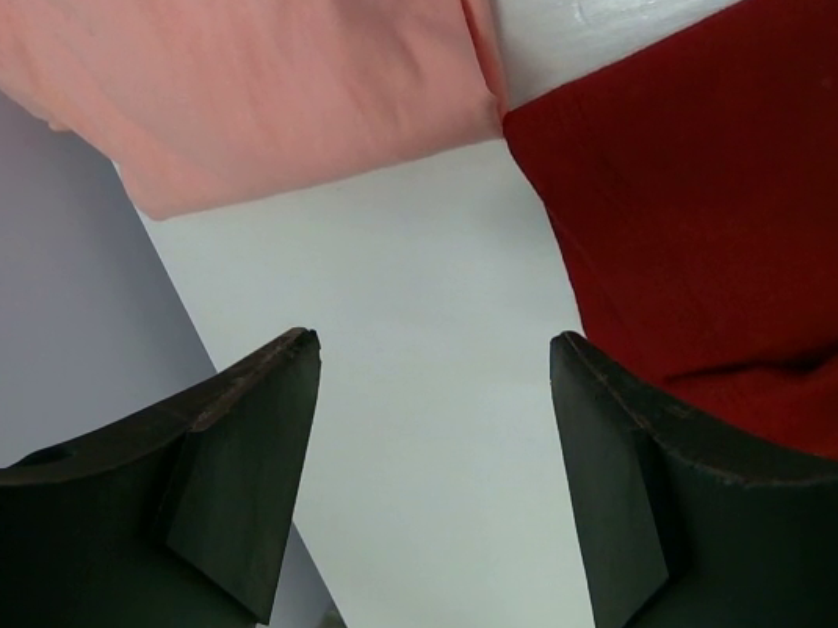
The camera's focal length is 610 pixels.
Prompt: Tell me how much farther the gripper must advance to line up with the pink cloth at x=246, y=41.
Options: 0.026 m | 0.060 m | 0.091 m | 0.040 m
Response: 0.091 m

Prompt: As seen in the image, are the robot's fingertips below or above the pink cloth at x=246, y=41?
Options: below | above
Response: below

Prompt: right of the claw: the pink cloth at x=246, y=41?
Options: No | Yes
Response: No

